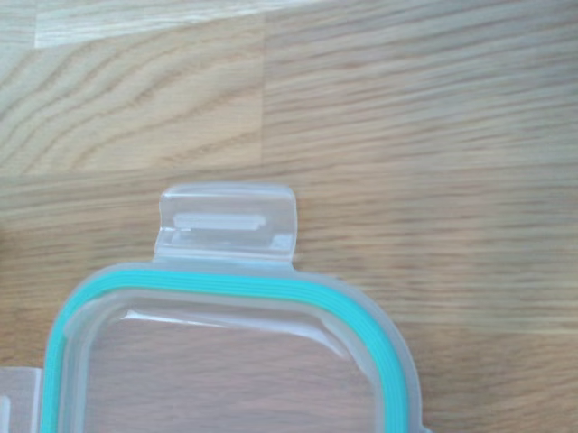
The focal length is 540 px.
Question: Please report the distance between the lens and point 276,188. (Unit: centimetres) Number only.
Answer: 17.1

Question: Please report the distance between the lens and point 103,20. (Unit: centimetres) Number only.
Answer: 20.4

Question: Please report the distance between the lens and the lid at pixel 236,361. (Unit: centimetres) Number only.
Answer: 17.2

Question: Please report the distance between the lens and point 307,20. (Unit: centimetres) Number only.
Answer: 17.5

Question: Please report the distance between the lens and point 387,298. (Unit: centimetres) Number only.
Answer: 15.7

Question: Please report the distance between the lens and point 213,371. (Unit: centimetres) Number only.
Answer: 17.4

